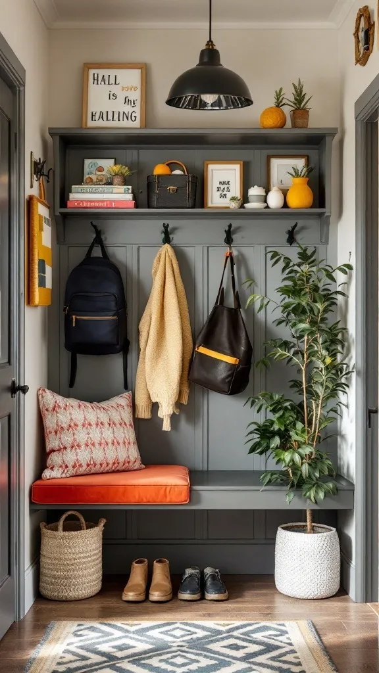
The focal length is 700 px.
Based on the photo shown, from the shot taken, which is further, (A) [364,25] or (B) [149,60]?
(B) [149,60]

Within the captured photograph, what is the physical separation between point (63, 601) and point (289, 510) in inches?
48.2

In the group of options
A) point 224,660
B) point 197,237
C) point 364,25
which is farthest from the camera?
point 197,237

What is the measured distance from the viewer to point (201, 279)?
3623 millimetres

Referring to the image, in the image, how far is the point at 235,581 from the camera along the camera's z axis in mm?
3471

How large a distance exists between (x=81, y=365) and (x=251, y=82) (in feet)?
5.63

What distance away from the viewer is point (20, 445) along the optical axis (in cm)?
297

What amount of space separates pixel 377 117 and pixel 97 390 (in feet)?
6.23

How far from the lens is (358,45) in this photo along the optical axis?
315 cm

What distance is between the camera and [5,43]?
2643 millimetres

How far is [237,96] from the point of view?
2.71m

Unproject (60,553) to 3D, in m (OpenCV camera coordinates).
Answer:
(-0.58, 0.98, 3.15)

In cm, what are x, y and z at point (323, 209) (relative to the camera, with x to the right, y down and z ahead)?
(66, -62, 342)

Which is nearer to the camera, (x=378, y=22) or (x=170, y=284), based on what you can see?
(x=378, y=22)

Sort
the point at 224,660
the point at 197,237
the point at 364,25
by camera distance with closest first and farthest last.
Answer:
the point at 224,660 < the point at 364,25 < the point at 197,237

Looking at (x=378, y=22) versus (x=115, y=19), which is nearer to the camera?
(x=378, y=22)

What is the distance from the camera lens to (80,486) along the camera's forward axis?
10.4 ft

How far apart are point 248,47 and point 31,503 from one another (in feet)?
8.30

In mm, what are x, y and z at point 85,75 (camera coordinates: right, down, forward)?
(-537, -1346, 3578)

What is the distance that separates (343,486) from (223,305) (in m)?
1.07

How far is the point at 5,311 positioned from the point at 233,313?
3.82 ft

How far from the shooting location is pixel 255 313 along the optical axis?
3.62m

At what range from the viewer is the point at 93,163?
11.7 ft
